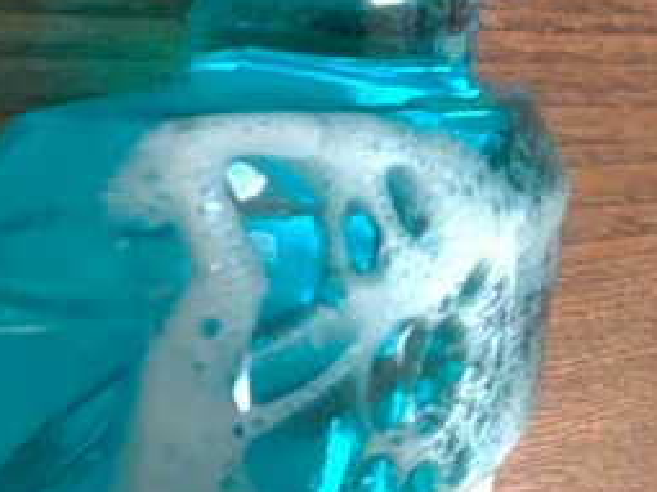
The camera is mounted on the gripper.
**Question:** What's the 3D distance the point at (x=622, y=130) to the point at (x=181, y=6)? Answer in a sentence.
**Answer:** Measured point to point, the point at (x=622, y=130) and the point at (x=181, y=6) are 78 mm apart.

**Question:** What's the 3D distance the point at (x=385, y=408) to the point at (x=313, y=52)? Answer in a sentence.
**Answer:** Measured point to point, the point at (x=385, y=408) and the point at (x=313, y=52) are 31 mm apart.

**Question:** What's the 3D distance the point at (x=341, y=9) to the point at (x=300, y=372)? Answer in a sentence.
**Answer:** Measured point to point, the point at (x=341, y=9) and the point at (x=300, y=372) are 32 mm apart.

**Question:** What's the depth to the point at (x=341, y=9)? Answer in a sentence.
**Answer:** Along the camera's viewing axis, the point at (x=341, y=9) is 73 mm out.

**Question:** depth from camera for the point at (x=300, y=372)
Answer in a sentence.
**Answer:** From the look of it, the point at (x=300, y=372) is 62 mm from the camera.

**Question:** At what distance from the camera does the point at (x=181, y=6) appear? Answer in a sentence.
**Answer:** Measured from the camera, the point at (x=181, y=6) is 97 mm away.

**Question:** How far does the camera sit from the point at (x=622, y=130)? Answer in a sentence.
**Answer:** From the viewpoint of this photo, the point at (x=622, y=130) is 141 mm away.

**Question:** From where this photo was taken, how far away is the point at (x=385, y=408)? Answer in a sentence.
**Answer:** The camera sees the point at (x=385, y=408) at a depth of 68 mm.

